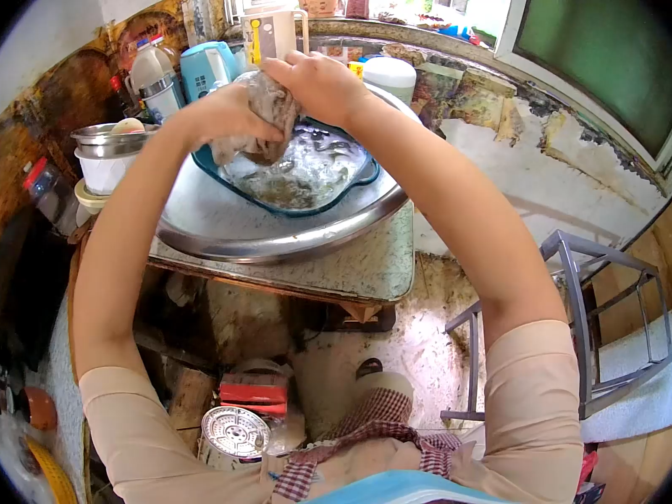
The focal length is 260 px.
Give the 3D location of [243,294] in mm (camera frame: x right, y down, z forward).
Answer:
(-412, 190, 1088)

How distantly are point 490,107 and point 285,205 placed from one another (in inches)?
25.15

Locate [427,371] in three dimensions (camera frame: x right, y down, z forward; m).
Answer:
(0.380, 0.491, 0.936)

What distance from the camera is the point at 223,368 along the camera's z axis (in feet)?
2.641

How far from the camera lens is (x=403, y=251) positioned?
14.12 inches

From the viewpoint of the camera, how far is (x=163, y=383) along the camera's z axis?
0.601 metres

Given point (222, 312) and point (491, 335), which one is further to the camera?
point (222, 312)

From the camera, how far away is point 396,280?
33.7 centimetres

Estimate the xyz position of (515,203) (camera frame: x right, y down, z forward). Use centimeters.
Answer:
(69.4, -19.3, 80.6)

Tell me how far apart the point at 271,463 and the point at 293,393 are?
2.461 feet

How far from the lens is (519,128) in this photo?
1.825 feet

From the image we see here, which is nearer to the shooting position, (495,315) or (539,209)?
(495,315)

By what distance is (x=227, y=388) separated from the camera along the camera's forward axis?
614 millimetres

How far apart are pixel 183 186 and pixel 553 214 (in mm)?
1203

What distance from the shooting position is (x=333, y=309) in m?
0.931

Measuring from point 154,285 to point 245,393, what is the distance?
60.1 centimetres

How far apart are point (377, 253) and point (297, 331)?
2.306ft

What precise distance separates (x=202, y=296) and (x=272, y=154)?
967mm

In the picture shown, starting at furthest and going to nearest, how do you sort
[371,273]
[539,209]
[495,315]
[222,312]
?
[222,312], [539,209], [371,273], [495,315]

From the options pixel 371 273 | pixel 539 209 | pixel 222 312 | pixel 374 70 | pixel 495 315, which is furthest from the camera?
pixel 222 312

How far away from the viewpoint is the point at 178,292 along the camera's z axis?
87.6 cm

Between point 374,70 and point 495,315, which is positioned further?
point 374,70

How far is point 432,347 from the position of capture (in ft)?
3.219
